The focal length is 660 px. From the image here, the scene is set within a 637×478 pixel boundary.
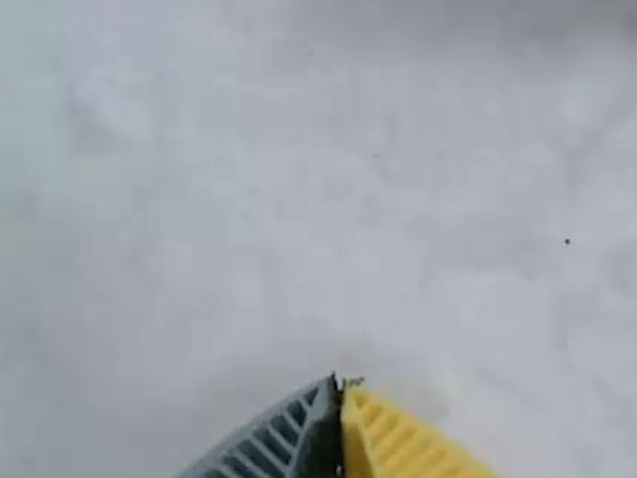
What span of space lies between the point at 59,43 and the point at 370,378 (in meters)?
0.114

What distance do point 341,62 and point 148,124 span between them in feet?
0.157

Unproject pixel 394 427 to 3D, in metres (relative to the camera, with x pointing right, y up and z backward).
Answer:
(0.013, -0.033, -0.115)

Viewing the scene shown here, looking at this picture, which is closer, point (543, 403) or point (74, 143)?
point (543, 403)

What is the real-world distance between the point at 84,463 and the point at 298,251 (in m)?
0.066

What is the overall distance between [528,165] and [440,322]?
1.48 inches

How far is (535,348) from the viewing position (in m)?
0.129

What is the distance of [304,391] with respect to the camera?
0.125 metres

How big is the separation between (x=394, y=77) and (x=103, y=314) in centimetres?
8.5

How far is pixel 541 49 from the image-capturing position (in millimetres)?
142

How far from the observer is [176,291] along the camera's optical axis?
153mm

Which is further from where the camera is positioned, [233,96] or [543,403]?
[233,96]

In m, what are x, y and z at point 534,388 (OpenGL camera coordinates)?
(0.043, -0.030, -0.127)

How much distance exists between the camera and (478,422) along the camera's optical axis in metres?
0.129

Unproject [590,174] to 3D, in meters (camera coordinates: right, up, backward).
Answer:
(0.056, 0.013, -0.133)

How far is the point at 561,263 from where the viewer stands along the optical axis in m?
0.131

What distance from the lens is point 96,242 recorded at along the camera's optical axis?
0.161 metres

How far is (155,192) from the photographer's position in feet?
0.523

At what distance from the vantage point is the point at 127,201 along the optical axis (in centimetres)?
16.1

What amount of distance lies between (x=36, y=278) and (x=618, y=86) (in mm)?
137
